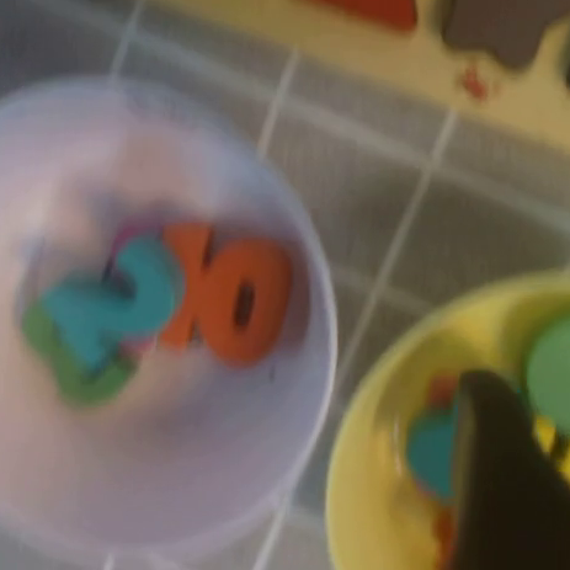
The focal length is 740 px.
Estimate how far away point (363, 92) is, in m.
0.214
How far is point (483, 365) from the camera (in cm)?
22.2
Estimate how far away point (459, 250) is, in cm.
22.0
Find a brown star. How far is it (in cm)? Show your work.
Location: (507, 16)
Edges: (441, 24), (553, 24)
Apparent span = 553 - 441 = 112 px
Actual span ≈ 2.9 cm
Depth = focal length * actual span / apparent span = 740 * 2.9 / 112 = 19.2 cm
